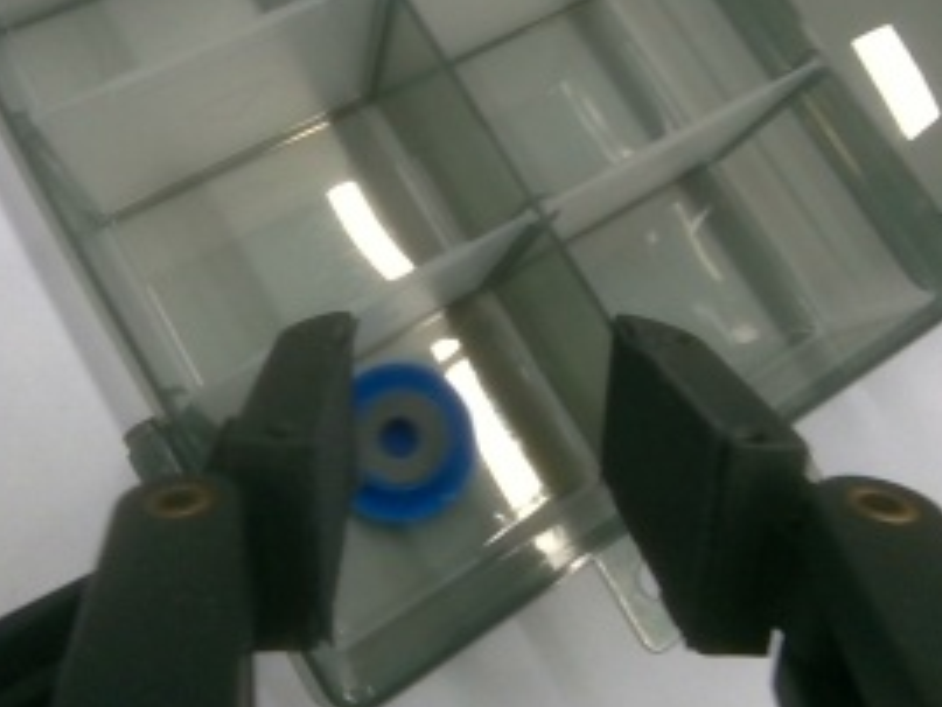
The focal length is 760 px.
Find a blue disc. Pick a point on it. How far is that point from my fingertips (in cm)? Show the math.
Where the fingertips would meet: at (471, 366), depth ≈ 11.2 cm
Blue disc: at (411, 418), depth ≈ 13.6 cm
Ahead = object depth − fingertip depth = 13.6 − 11.2 = 2.4 cm
Right of the fingertips ≈ -0.9 cm
Down from the fingertips ≈ 1.1 cm
Straight-line distance = √(ahead² + right² + down²) = √(2.4² + (-0.9)² + 1.1²) = 2.8 cm
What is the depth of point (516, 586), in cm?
11.4
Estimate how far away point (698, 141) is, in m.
0.140
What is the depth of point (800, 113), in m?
0.147
